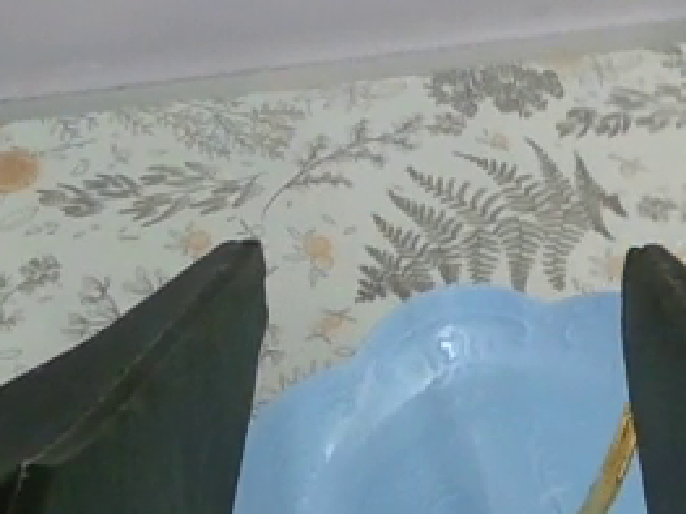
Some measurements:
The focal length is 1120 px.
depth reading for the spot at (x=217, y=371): 0.127 m
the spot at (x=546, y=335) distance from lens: 0.295 m
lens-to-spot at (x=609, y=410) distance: 0.289 m
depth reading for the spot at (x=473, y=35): 0.661 m
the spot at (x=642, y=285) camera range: 0.131 m
